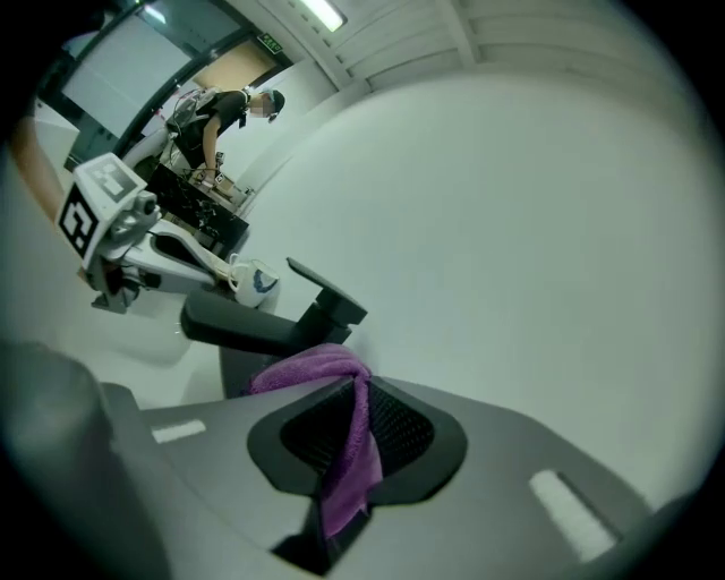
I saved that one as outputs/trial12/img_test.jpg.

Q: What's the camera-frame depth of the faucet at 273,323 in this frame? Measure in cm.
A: about 14.4 cm
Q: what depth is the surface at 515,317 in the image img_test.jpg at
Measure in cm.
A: about 13.4 cm
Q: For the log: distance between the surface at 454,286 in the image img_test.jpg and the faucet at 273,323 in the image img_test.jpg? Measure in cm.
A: about 19.1 cm
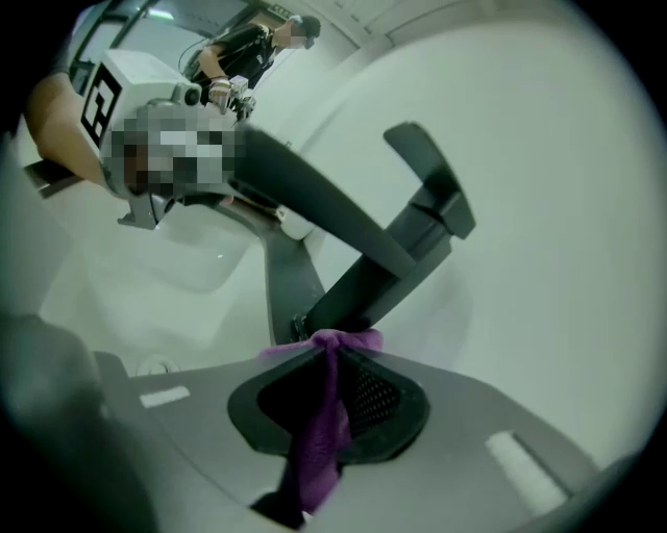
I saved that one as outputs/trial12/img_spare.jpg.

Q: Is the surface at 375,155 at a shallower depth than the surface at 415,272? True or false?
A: false
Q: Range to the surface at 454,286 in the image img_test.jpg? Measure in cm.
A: about 17.9 cm
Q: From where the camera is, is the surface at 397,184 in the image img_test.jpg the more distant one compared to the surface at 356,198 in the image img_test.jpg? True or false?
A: false
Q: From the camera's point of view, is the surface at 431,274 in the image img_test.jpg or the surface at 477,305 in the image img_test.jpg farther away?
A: the surface at 431,274 in the image img_test.jpg
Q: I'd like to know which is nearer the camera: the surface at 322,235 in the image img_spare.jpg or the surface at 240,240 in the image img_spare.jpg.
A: the surface at 240,240 in the image img_spare.jpg
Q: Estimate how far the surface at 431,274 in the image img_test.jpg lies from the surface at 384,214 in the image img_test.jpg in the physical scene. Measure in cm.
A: about 15.1 cm
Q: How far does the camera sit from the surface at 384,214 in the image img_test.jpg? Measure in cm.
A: about 28.7 cm
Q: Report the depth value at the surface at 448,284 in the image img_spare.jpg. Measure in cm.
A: about 13.2 cm
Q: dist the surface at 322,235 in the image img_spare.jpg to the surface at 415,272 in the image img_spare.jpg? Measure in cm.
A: about 24.4 cm
